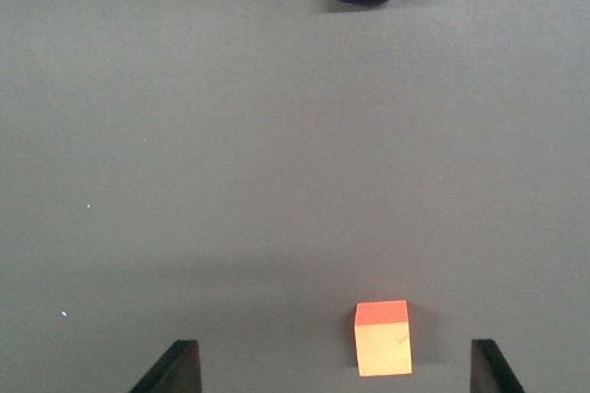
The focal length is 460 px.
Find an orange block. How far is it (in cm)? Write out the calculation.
Pixel: (381, 325)
Edges: (379, 301), (385, 374)
Size in pixels = √((385 - 379)² + (374 - 301)²) = 73 px
True size ≈ 8.2 cm
Depth = focal length · true size / size in pixels = 460 · 8.2 / 73 = 51.7 cm
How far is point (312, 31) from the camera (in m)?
0.516
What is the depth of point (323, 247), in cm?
55.8
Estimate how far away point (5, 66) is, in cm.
53.9
